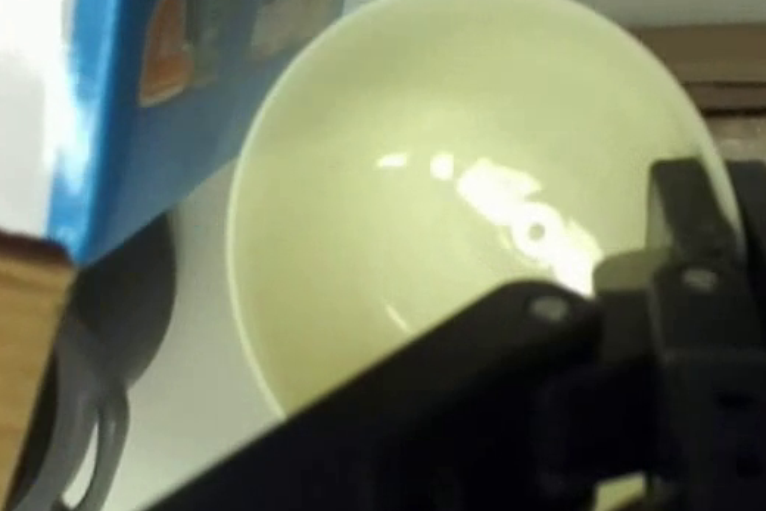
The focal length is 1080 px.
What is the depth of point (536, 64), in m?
0.182
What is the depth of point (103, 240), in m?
0.167
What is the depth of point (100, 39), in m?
0.155
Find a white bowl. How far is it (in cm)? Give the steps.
Pixel: (472, 120)
Edges: (227, 249), (667, 73)
Apparent span = √((667 - 227)² + (249 - 73)²) = 474 px
Actual span ≈ 7.9 cm
Depth = focal length · actual span / apparent span = 1080 · 7.9 / 474 = 18.0 cm
